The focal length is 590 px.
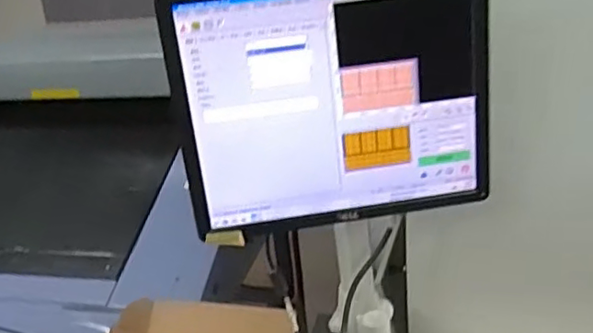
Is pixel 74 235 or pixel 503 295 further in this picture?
pixel 74 235

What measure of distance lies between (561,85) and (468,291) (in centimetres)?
34.8

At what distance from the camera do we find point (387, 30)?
0.665m

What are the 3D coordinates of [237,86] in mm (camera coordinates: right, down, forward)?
(-67, -92, 669)

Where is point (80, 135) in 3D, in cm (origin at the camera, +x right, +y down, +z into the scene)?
(-72.8, -10.4, 200.5)

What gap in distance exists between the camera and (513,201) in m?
0.900

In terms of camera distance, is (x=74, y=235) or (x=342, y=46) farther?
(x=74, y=235)

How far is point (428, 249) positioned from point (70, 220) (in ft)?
4.565

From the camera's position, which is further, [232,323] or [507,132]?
[232,323]

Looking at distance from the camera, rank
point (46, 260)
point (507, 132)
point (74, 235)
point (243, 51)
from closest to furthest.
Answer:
point (243, 51) → point (507, 132) → point (46, 260) → point (74, 235)

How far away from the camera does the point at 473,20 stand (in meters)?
0.669

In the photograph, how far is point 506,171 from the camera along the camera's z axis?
2.948 ft

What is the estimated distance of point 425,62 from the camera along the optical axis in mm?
678

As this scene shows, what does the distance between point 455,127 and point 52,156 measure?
1.597m

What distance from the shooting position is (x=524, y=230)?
896 mm

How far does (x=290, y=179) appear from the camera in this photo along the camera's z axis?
71.9cm

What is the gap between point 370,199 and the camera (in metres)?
0.735

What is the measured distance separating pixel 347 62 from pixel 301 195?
0.565ft

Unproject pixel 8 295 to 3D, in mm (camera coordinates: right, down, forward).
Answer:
(-709, 318, 1486)

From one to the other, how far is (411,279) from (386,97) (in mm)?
388

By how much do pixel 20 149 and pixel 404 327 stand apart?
1495 mm

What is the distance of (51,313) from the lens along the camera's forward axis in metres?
1.423

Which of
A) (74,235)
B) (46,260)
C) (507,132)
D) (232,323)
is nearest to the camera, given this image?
(507,132)
